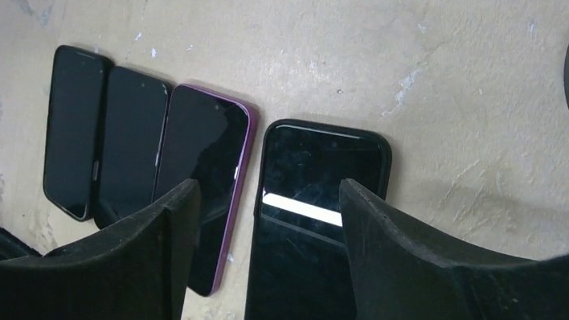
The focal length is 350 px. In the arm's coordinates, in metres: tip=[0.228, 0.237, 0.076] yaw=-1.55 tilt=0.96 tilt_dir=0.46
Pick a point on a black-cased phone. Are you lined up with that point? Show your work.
Black-cased phone: pixel (320, 193)
Spot straight below the gripper: (322, 171)
Gap right in the picture ≈ -0.001 m
Gap up in the picture ≈ -0.013 m
Picture right, in the arm's axes = (cos(yaw), sin(yaw)) = (cos(-1.55), sin(-1.55)) = (0.021, -1.000)
Picture up, in the arm's axes = (-sin(yaw), cos(yaw)) = (1.000, 0.021)
Move = gap right · picture right + gap up · picture up = -0.001 · (0.021, -1.000) + (-0.013) · (1.000, 0.021) = (-0.013, 0.001) m
Goal = tip + move = (0.228, 0.237) + (-0.013, 0.001) = (0.215, 0.238) m
Length of the move = √((-0.013)² + 0.001²) = 0.013 m
Lined up (within 0.02 m)? 0.013 < 0.02, so yes
